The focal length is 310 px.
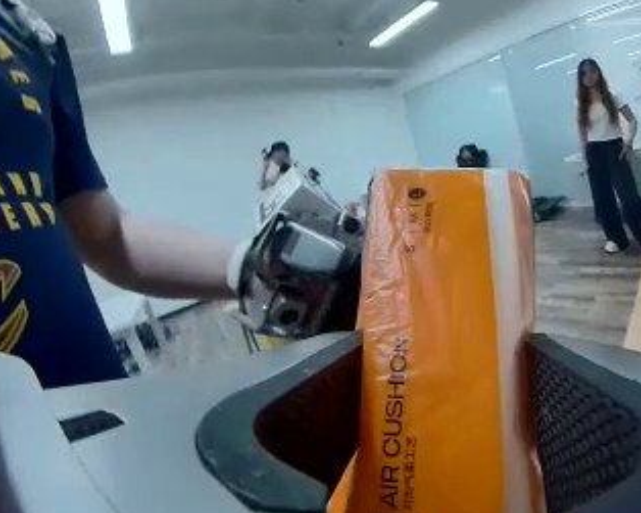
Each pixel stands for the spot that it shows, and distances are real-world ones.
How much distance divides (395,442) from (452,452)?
0.054 ft

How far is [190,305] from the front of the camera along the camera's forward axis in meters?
4.029

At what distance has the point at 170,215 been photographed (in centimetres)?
375.9

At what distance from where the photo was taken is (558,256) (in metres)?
2.057

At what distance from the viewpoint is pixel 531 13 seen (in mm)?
2280

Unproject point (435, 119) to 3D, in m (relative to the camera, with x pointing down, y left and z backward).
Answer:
(-2.117, -1.692, -4.241)

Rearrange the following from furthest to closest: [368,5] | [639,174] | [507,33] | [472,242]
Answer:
1. [368,5]
2. [507,33]
3. [639,174]
4. [472,242]

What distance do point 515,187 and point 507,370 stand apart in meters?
0.062

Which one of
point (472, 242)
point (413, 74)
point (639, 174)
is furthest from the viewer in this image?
point (413, 74)

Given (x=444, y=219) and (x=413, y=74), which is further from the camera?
(x=413, y=74)

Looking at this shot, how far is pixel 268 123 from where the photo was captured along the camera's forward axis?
4.073 metres

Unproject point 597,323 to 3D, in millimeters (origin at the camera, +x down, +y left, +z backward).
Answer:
(453, -1388, -1212)

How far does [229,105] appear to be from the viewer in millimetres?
3894

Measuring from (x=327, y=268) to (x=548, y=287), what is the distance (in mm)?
2156

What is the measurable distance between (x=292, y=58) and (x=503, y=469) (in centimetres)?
468.5

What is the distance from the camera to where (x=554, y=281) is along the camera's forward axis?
69.62 inches

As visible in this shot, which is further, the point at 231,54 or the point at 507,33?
the point at 231,54

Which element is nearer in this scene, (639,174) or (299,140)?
(639,174)

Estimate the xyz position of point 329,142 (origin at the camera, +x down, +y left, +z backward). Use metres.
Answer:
(-1.621, -0.068, -4.361)

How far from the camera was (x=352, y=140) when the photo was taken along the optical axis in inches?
176.26

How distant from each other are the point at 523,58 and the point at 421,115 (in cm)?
198.3

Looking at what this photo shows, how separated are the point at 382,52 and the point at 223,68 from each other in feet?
8.218

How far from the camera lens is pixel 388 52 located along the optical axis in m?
4.336
